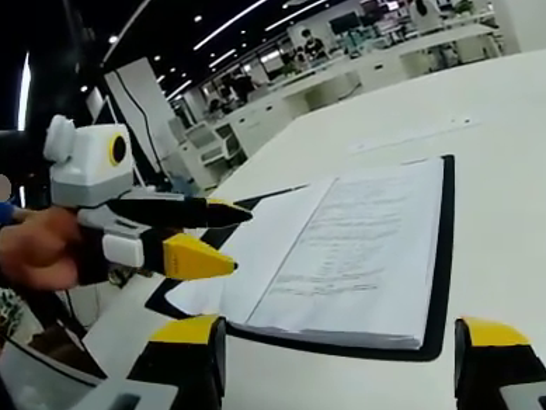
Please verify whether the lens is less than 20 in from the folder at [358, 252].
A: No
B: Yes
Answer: B: Yes
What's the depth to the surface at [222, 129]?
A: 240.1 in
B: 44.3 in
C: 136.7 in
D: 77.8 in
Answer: C: 136.7 in
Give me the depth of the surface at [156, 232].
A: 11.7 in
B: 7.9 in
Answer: B: 7.9 in
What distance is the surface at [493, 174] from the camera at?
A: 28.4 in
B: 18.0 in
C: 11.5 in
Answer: C: 11.5 in
